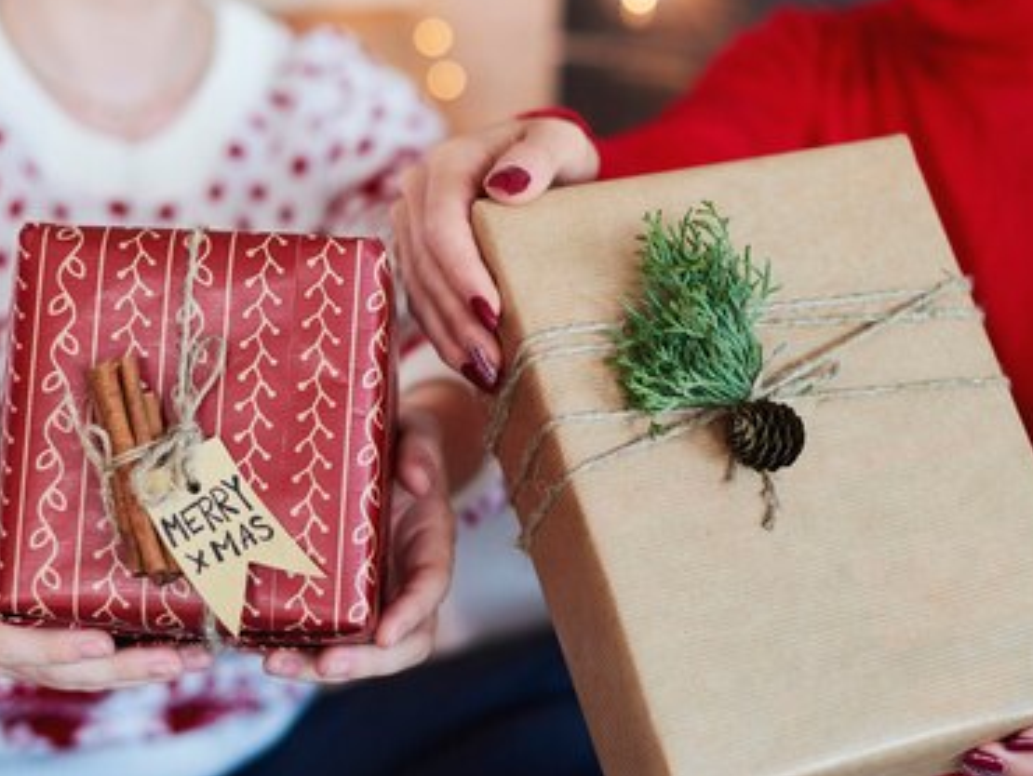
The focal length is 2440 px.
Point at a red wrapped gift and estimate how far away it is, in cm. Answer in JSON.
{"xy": [202, 392], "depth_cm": 105.2}
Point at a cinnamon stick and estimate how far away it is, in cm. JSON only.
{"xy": [140, 439], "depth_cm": 104.0}
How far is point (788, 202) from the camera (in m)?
1.09
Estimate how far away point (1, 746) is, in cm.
133.7
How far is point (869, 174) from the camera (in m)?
1.11
